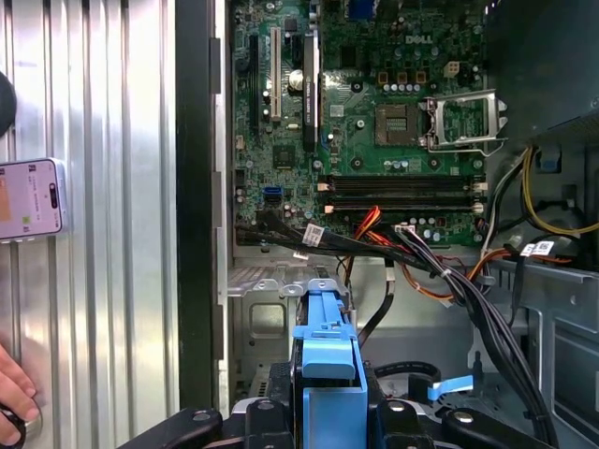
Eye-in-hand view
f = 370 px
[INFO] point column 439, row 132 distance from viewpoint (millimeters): 355
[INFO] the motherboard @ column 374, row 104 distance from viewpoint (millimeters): 360
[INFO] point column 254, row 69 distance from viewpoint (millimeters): 356
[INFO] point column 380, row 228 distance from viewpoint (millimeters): 333
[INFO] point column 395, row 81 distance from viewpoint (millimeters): 359
